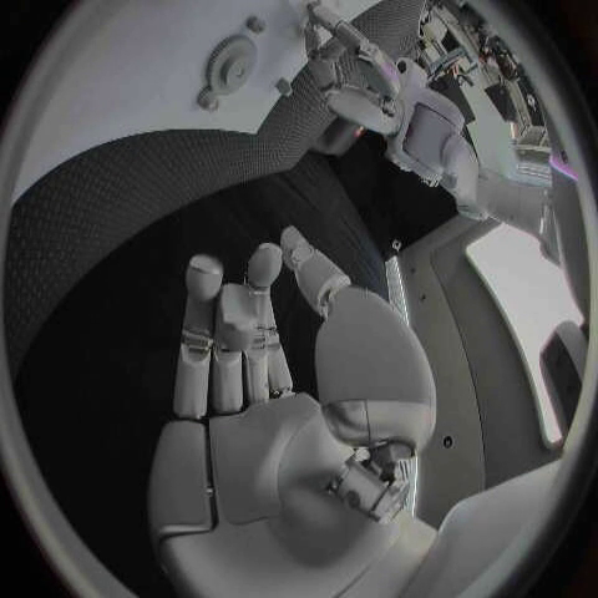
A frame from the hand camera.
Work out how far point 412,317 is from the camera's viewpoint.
6.8 ft
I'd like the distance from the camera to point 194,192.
0.9 ft
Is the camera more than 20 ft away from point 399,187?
no
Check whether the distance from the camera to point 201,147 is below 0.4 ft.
no
